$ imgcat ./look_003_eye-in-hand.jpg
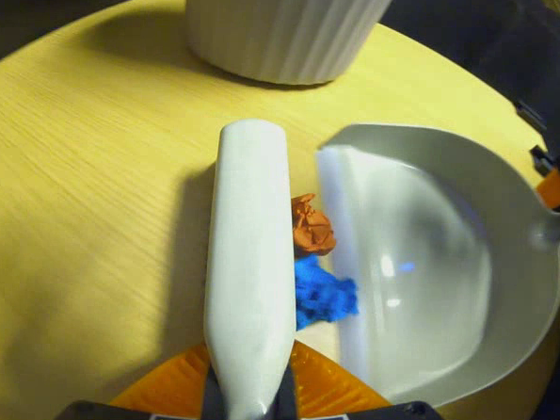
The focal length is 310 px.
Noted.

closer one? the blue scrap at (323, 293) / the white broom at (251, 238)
The white broom.
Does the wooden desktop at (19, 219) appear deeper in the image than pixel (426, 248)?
No.
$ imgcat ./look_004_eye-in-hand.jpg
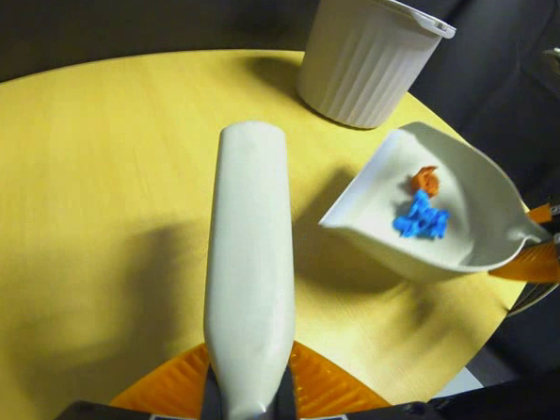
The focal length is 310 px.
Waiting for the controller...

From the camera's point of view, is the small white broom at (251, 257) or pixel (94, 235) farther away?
Pixel (94, 235).
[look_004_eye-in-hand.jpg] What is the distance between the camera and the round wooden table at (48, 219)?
About 19.0 centimeters.
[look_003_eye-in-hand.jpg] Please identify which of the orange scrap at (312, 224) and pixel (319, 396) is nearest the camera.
Pixel (319, 396).
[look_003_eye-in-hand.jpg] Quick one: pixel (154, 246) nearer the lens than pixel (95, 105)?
Yes.
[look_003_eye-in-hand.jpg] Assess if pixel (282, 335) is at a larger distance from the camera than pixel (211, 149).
No.
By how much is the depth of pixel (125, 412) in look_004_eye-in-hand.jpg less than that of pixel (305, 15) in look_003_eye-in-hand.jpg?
11.9 centimeters.
